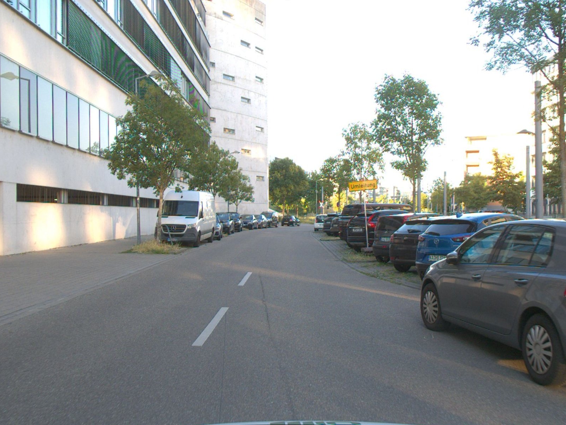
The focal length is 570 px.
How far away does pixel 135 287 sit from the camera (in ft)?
39.7

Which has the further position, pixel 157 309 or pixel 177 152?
pixel 177 152

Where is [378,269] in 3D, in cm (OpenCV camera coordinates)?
(247, 141, 1474)

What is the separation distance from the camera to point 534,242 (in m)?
5.77

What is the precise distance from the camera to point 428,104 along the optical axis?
21.6 metres

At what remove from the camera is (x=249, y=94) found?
74.1 m

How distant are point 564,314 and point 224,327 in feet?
14.2

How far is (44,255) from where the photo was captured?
19.7 m

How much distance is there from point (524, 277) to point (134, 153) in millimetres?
19076

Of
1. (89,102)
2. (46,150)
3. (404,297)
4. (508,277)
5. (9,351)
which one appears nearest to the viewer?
(508,277)

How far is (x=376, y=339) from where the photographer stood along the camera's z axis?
280 inches

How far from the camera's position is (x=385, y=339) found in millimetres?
7045

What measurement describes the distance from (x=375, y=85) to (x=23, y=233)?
45.0 feet

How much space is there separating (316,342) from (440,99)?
53.8ft

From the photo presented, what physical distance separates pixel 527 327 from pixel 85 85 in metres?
24.2

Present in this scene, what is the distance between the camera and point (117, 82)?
30467 millimetres

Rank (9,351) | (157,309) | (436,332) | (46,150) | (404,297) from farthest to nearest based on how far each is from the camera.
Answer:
(46,150) → (404,297) → (157,309) → (436,332) → (9,351)

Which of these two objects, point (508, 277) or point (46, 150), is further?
point (46, 150)

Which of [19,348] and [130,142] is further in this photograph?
[130,142]

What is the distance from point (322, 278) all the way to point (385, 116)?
9226 mm

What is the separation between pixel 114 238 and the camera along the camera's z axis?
1195 inches

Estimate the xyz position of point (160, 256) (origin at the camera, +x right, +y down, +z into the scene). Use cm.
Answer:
(-434, 149, 2020)

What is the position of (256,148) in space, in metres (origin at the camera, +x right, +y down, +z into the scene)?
(-3.52, -8.05, 75.43)
